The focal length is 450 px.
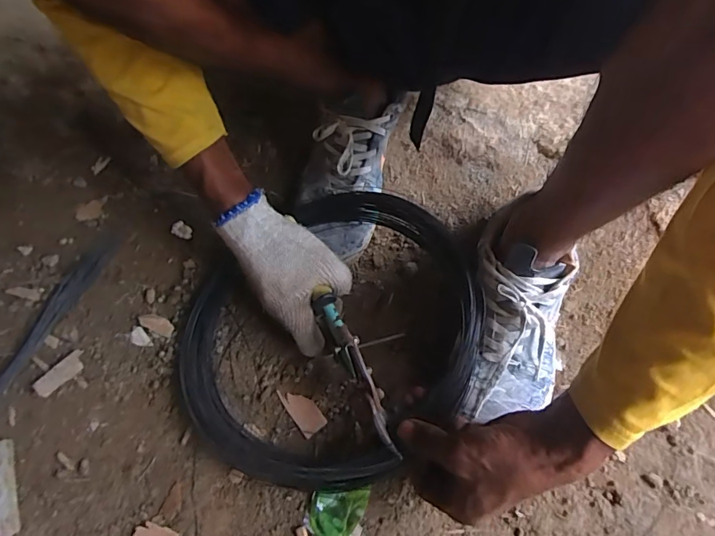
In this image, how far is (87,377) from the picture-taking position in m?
0.48

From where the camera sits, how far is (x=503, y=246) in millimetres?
449

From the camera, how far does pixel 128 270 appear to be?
539 mm

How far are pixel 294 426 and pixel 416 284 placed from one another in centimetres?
21.2

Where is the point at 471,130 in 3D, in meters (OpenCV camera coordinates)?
(0.148, -0.179, 0.580)

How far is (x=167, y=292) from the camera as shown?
52.9 centimetres

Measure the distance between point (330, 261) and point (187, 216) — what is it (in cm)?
26.5

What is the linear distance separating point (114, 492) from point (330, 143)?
0.42 meters

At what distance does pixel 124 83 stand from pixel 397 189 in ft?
1.12

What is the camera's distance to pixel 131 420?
18.14 inches

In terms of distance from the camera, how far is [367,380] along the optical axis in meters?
0.41

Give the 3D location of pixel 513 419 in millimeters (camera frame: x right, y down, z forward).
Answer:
(126, 122, 359)

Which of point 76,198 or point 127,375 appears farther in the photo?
point 76,198

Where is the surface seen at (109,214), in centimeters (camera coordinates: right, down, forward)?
(-32.0, -6.9, 57.3)

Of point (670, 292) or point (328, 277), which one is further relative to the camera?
point (328, 277)

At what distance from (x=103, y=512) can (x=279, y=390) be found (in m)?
0.19

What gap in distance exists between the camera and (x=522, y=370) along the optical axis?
0.45 metres

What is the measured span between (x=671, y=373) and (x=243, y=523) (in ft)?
1.22

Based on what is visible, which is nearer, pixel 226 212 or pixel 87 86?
pixel 226 212

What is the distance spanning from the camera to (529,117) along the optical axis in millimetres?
582

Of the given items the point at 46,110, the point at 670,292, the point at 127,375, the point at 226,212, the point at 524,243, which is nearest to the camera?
the point at 670,292

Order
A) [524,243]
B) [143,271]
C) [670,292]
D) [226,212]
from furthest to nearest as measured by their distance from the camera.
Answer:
[143,271] > [524,243] > [226,212] > [670,292]

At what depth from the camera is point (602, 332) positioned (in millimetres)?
516
